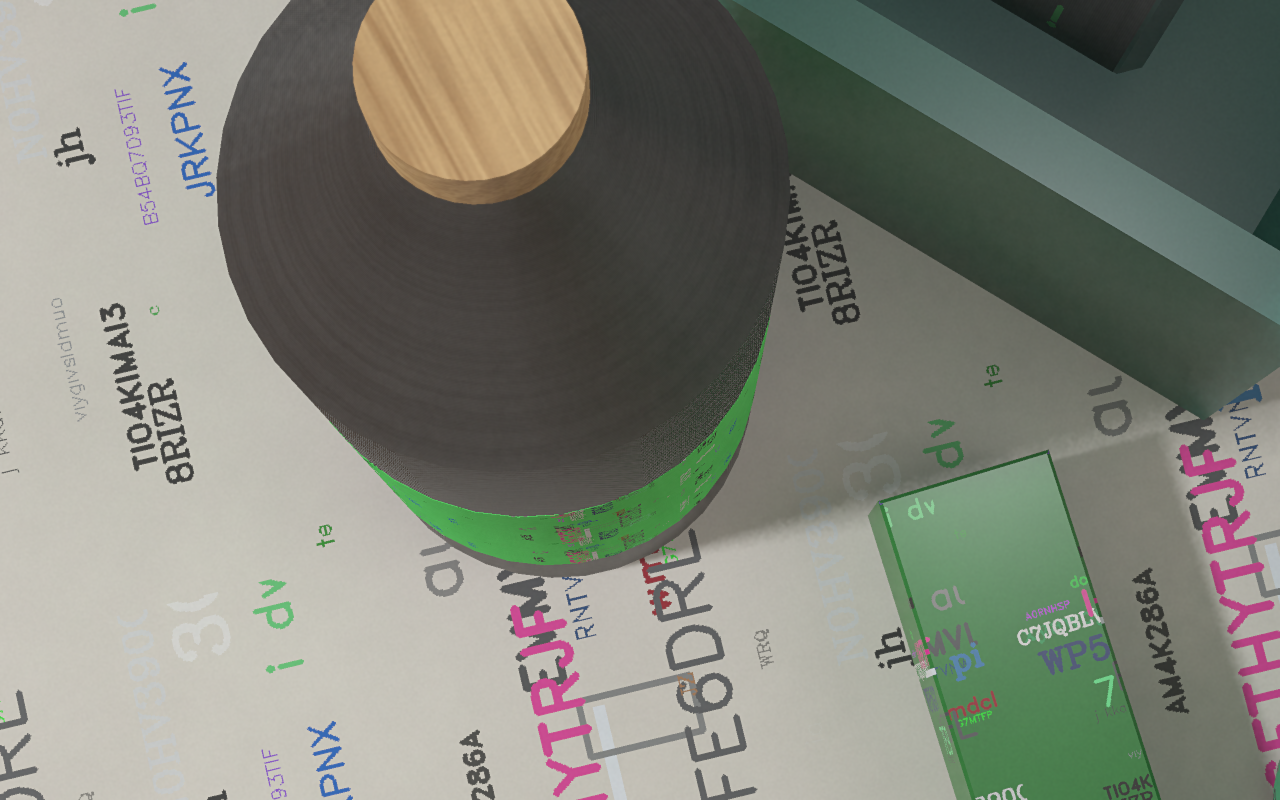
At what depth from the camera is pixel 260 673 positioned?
69.7 centimetres

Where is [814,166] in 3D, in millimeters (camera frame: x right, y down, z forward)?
(39, -52, 689)

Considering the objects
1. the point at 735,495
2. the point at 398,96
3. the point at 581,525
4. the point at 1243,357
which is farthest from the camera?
the point at 735,495

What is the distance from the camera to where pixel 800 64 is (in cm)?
60.9

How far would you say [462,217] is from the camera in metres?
0.417

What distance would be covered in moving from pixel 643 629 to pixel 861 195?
10.9 centimetres

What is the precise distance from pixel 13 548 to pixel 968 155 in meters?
0.243

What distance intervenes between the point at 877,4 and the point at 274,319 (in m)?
0.282

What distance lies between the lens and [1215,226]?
586 millimetres

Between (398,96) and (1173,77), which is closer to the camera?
(398,96)

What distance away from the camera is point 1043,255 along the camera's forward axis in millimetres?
642

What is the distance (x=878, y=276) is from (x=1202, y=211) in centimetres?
13.2

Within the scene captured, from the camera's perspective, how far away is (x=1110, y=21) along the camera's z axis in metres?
0.657

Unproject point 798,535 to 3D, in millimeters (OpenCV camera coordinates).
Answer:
(36, 31, 700)

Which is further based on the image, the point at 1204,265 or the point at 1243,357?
the point at 1243,357

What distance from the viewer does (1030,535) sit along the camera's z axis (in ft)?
2.173

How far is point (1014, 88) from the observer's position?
0.709m

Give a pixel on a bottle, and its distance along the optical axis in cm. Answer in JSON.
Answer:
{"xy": [515, 256], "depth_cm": 42.6}
